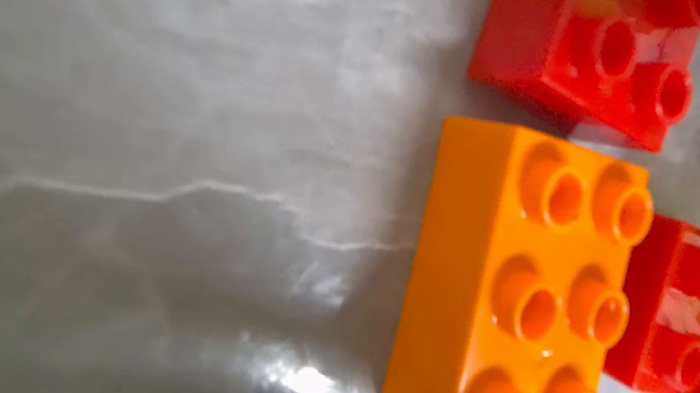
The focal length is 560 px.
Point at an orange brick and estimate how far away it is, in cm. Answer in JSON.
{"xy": [539, 210], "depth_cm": 8.0}
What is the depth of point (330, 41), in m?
0.082
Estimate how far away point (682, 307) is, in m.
0.107
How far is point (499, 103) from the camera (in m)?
0.101
